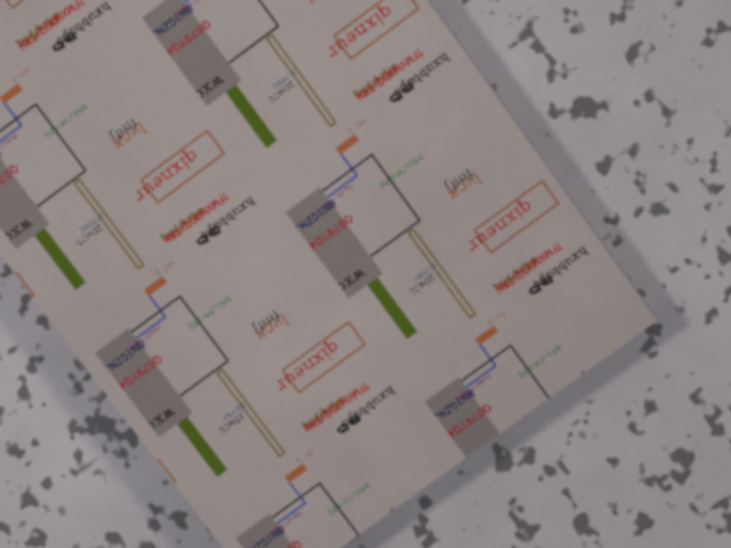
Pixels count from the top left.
(1) camera to the book at (246, 173) distance pls
Options: 198.1 cm | 21.5 cm | 45.1 cm | 94.5 cm
Solution: 21.5 cm
(2) How far back from the lens is the point at (390, 175)?
Options: 36.3 cm | 22.2 cm
Solution: 22.2 cm
(3) camera to the point at (506, 82) distance pls
Options: 23.4 cm | 42.3 cm
Solution: 23.4 cm
(4) distance from camera to the point at (500, 378)?
Options: 39.3 cm | 14.0 cm | 8.3 cm | 23.4 cm
Solution: 23.4 cm
(5) Does the gap between the lens and the point at (429, 490) exceed 10 cm?
Options: No | Yes
Solution: Yes
